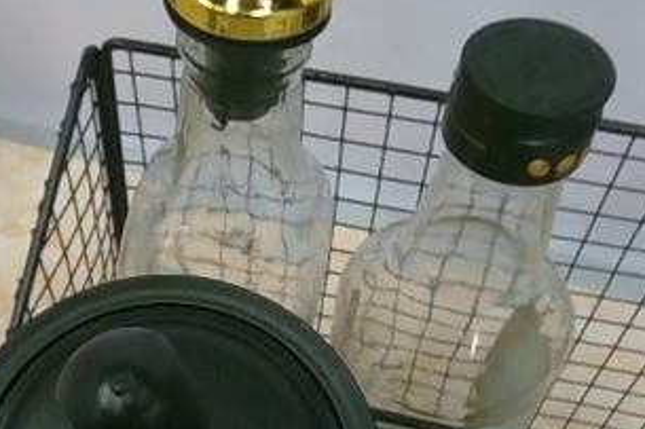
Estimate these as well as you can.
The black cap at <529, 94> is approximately 3 cm in width.
